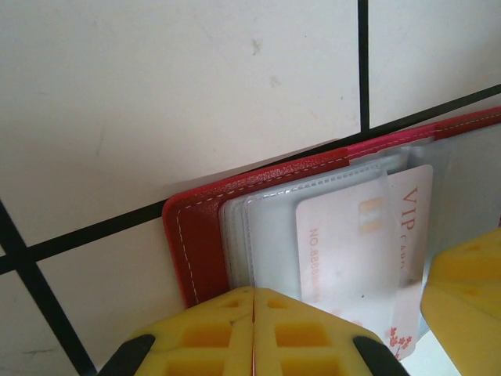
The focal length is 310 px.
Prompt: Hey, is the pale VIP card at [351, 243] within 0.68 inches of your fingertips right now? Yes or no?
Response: No.

